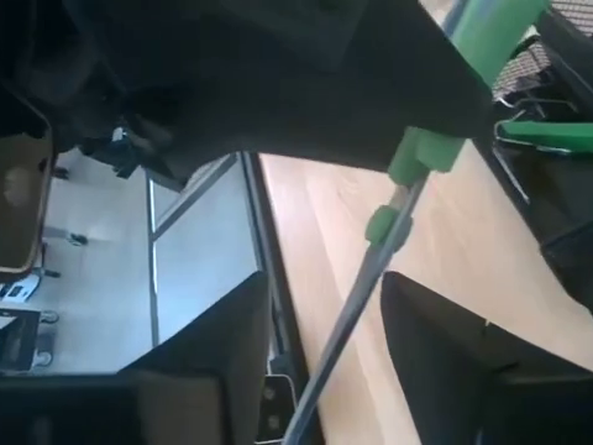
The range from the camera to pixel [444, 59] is 3.4 in.
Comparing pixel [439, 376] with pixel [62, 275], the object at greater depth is pixel [62, 275].
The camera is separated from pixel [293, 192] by 14.4 in.
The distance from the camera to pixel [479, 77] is 3.5 in.
